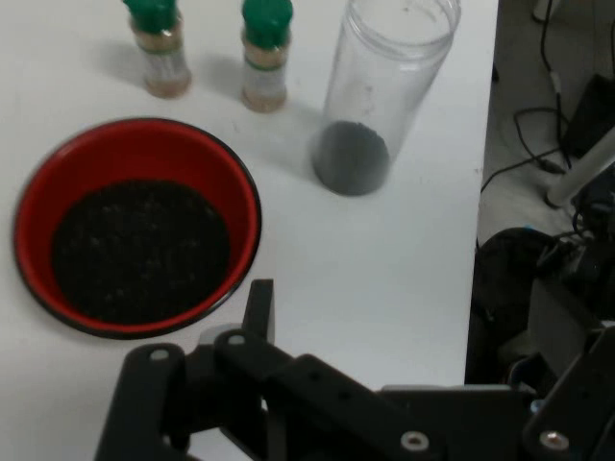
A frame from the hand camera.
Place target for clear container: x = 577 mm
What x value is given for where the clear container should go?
The x value given for the clear container is 577 mm.

How far is point <464, 76> from where the picture was taken? [centimeters]
approx. 52.2 centimeters

please estimate depth for the jar at <375, 95>
[centimeters]
approx. 34.3 centimeters

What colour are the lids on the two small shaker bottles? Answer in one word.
Green

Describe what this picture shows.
A black gripper is over a white table holding a red bowl of dark contents, two small bottles with green lids and a clear container with some grey material at the bottom, with cables on the floor to the right.

Is the bowl at <135, 225> or point <533, 183> the nearer one?
the bowl at <135, 225>

